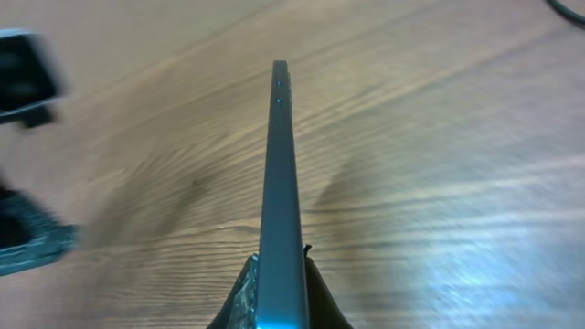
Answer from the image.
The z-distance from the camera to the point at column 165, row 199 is 35.7 cm.
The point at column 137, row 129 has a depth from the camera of 48.1 cm.
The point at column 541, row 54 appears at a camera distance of 23.3 cm.
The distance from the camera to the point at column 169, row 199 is 35.4 cm.
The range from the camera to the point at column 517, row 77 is 23.2 cm.
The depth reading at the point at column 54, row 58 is 56.4 cm.
